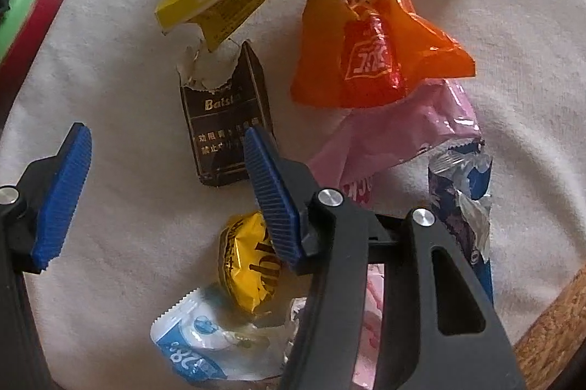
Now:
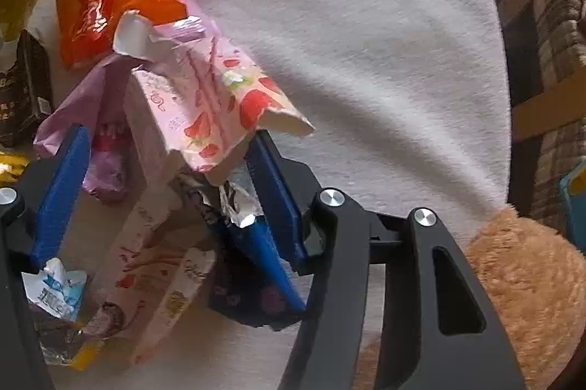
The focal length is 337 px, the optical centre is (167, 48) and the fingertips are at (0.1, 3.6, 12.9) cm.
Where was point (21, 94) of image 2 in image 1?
[242, 125]
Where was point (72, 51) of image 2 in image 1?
[343, 91]
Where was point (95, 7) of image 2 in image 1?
[385, 47]
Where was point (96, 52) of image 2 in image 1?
[385, 101]
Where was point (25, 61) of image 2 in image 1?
[254, 85]
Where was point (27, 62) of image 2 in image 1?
[256, 86]
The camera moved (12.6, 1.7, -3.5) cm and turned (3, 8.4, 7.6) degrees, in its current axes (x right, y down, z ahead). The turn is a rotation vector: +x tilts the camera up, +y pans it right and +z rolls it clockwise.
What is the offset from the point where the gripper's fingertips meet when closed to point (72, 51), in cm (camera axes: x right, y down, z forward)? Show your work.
Match in image 1: (343, 91)
Lens distortion: too large to triangulate
Depth by eye: about 19.0 cm
Right of the camera: about -5.5 cm
Down from the camera: about 0.1 cm
From the fingertips = (right, down, depth) - fingertips = (-5.5, 0.1, 19.0) - (0.1, 3.6, 12.9) = (-5.6, -3.5, 6.1) cm
Is that point where the fingertips would close? no
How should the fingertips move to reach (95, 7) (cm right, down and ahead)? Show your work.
Match in image 1: (385, 47)
Lens distortion: too large to triangulate
Depth by eye: about 18.6 cm
Right of the camera = (x - centre x) * depth / focal length = (95 - 167) * 18.6 / 337 = -4.0 cm
Down from the camera = (y - centre y) * depth / focal length = (7 - 48) * 18.6 / 337 = -2.3 cm
From the fingertips = (right, down, depth) - fingertips = (-4.0, -2.3, 18.6) - (0.1, 3.6, 12.9) = (-4.1, -5.9, 5.7) cm
Is that point where the fingertips would close? no
